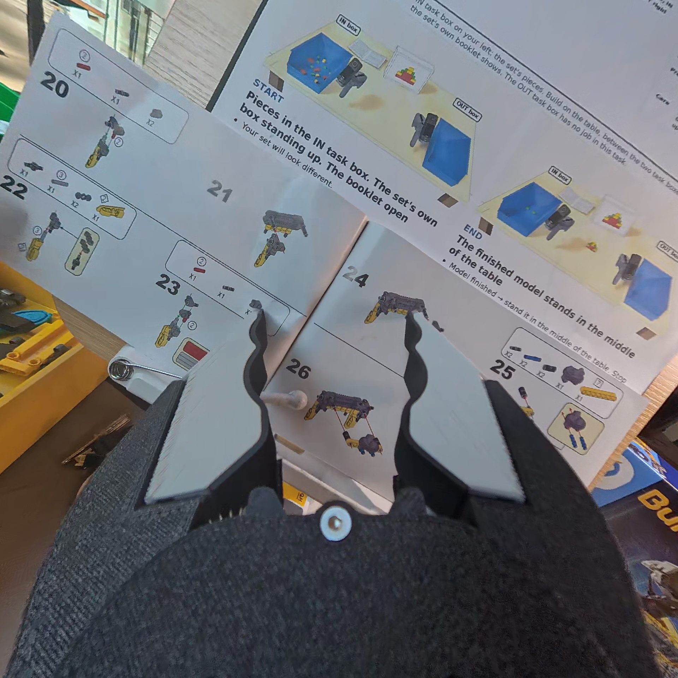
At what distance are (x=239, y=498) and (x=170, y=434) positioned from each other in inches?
0.95

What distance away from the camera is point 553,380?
157 mm

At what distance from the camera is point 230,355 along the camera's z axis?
0.327ft

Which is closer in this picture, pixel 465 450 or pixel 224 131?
pixel 465 450

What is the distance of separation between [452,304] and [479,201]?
0.057 meters

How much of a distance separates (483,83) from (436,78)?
0.082 ft

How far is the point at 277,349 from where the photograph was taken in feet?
0.497

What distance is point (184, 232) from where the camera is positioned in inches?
5.59

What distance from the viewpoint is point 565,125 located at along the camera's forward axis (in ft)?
0.490

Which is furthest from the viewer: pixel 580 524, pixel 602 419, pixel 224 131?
pixel 602 419

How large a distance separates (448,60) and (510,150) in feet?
0.182

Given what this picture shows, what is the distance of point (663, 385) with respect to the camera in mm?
161

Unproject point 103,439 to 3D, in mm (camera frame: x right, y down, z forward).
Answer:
(-210, 89, 253)

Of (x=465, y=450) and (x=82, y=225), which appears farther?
(x=82, y=225)

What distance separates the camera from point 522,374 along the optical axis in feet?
0.516

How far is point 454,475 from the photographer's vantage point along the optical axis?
0.207 ft

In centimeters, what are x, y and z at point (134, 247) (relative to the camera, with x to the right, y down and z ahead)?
(-10.4, -4.7, 14.4)
